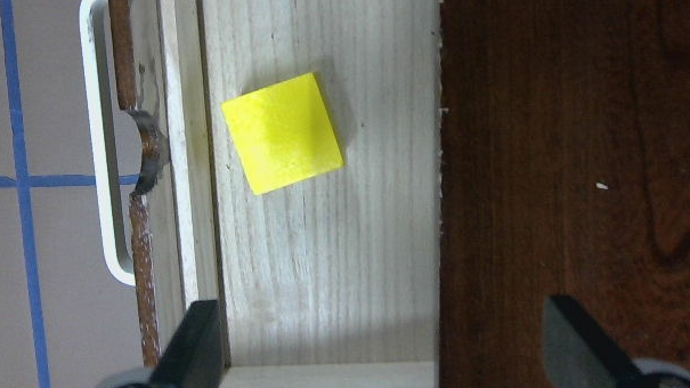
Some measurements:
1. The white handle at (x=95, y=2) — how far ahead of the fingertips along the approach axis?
12.7 centimetres
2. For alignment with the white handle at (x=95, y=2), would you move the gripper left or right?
left
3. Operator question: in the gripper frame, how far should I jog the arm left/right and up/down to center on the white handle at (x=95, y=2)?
14.0 centimetres left, 10.5 centimetres up
